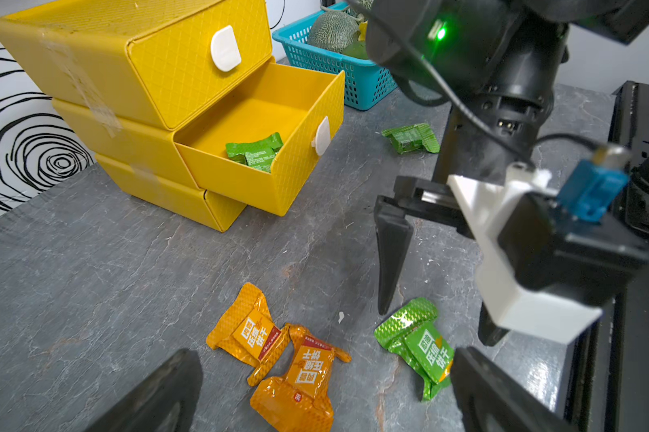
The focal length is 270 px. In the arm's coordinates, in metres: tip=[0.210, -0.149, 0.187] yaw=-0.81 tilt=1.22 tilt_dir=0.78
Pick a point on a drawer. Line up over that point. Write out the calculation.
Drawer: at (285, 99)
Going straight down, the gripper lands at: (337, 425)
Gap right in the image: about -0.063 m
Gap up in the image: about 0.351 m
Image right, in the arm's axes = (cos(yaw), sin(yaw)) = (cos(-0.81), sin(-0.81)) = (0.689, -0.724)
Image up, in the arm's axes = (-sin(yaw), cos(yaw)) = (0.724, 0.689)
Move = gap right * image right + gap up * image up = -0.063 * (0.689, -0.724) + 0.351 * (0.724, 0.689) = (0.211, 0.287) m
New position = tip + move = (0.210, -0.149) + (0.211, 0.287) = (0.421, 0.138) m
Length of the move = sqrt(0.211^2 + 0.287^2) = 0.356 m
Already lined up (within 0.02 m)? 0.356 >= 0.02, so no
